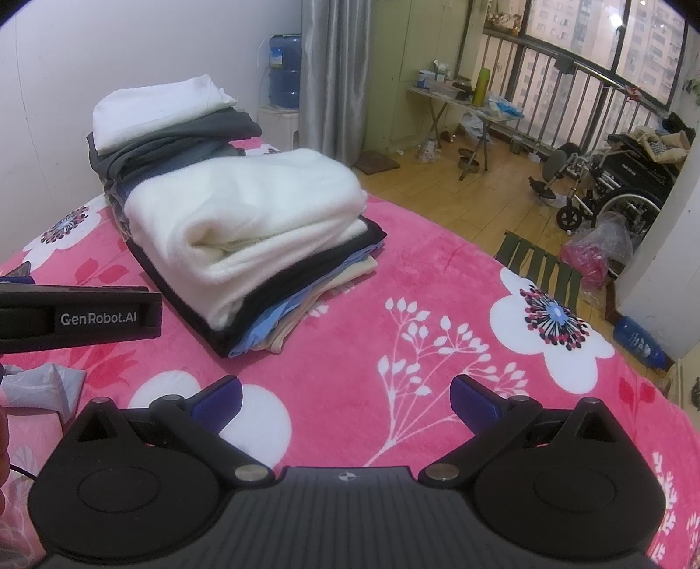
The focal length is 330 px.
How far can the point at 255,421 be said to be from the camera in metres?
0.292

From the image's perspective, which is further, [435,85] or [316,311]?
[435,85]

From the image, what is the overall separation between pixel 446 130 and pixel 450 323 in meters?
2.178

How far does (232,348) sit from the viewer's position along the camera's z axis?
29.6cm

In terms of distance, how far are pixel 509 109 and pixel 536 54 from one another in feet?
3.534

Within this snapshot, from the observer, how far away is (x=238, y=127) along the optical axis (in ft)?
1.404

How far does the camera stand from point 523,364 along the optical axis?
0.356 meters

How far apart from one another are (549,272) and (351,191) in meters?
0.729

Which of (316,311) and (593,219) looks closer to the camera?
(316,311)

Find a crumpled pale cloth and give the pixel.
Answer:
[44, 385]

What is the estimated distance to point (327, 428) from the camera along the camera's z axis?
0.295 meters

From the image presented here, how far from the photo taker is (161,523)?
3.8 centimetres

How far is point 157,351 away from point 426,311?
324mm

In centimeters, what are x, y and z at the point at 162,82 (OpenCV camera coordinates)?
(-70.0, -83.4, 87.9)

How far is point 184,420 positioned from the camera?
0.073m

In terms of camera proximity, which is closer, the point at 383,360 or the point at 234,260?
the point at 234,260

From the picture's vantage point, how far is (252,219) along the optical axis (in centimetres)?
26.8

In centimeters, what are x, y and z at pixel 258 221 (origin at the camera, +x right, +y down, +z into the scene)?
(-7.8, -7.1, 27.4)
